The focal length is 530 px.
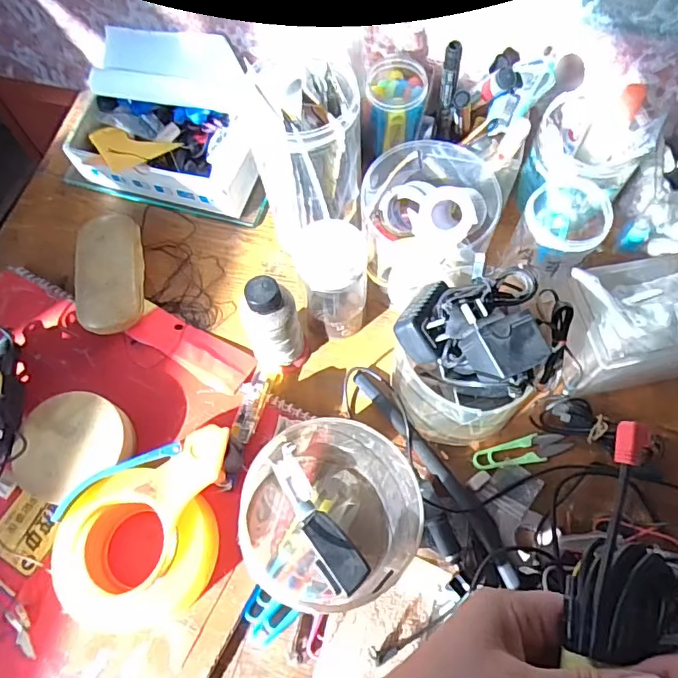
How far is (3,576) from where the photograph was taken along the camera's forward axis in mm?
450

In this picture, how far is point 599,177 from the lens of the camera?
0.522 metres

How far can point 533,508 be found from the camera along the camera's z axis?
465 mm

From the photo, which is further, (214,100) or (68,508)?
(214,100)

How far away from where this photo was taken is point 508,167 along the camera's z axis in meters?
0.518

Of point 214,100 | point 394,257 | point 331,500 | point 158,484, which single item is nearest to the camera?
point 158,484

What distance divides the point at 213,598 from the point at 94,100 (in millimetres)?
561

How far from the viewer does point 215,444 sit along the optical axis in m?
0.441

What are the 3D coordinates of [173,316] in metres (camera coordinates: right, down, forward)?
(-0.178, -0.023, 0.574)

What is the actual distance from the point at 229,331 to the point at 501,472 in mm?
308

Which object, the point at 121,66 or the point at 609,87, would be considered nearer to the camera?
the point at 609,87

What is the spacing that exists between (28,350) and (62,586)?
9.86 inches

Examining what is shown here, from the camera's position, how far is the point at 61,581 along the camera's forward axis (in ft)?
1.358

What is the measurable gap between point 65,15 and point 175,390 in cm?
47.1

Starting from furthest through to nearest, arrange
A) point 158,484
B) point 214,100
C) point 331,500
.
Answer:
point 214,100 > point 331,500 > point 158,484

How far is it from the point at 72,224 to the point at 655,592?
667 mm

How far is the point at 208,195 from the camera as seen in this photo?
581mm

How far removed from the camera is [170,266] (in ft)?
1.973

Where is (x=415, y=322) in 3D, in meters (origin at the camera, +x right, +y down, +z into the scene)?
(0.057, -0.012, 0.399)

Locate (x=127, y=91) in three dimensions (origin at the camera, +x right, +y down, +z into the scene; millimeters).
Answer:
(-246, -286, 624)

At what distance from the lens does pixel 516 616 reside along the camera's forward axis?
243 millimetres

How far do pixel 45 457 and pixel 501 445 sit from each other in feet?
1.350
